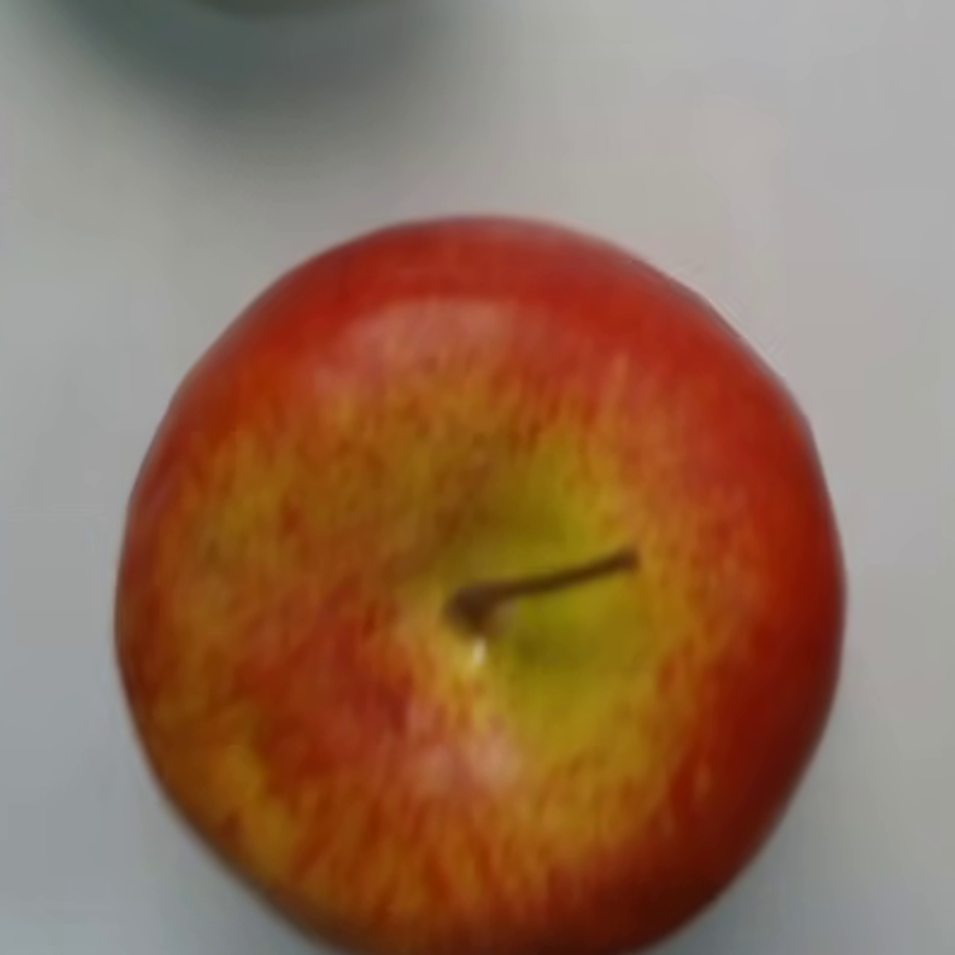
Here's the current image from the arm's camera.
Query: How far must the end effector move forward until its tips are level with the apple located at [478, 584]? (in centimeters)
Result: 2.4 centimeters
